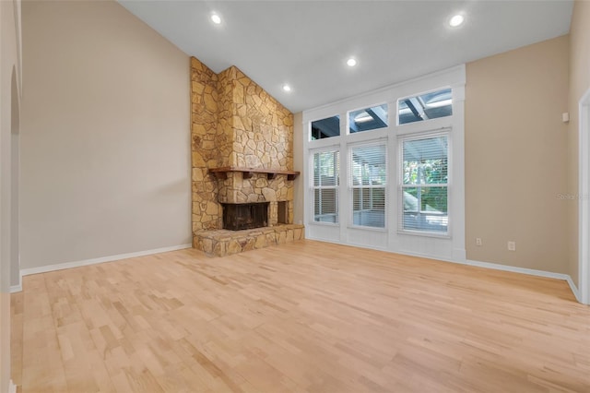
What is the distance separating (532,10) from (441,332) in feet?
11.9

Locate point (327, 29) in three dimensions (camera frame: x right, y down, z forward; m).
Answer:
(0.47, -2.39, 3.65)

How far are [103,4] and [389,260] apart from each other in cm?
607

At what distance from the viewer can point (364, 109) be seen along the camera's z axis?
16.4ft

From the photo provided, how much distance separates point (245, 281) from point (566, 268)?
3.90m

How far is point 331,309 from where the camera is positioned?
238 centimetres

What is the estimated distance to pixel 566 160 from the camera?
10.0ft

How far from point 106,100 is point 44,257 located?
97.9 inches

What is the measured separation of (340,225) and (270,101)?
3.17m

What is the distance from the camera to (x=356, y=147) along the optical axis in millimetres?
5109

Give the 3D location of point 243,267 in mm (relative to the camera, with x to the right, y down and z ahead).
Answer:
(-740, 1034, 3672)

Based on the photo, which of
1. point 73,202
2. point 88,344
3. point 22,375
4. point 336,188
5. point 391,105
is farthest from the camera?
point 336,188

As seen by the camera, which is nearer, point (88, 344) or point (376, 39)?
point (88, 344)

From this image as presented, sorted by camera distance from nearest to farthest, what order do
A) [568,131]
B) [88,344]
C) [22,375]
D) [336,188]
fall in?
[22,375], [88,344], [568,131], [336,188]

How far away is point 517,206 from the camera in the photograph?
133 inches

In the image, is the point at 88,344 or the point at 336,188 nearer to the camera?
the point at 88,344

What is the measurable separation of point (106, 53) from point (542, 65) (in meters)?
6.21

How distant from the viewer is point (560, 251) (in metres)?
3.12

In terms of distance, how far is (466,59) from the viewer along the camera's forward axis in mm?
3682

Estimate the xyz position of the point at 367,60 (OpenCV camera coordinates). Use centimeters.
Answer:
(115, -216, 404)

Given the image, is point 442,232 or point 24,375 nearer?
point 24,375

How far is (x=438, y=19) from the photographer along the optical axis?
3.16 m

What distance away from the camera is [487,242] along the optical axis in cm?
361
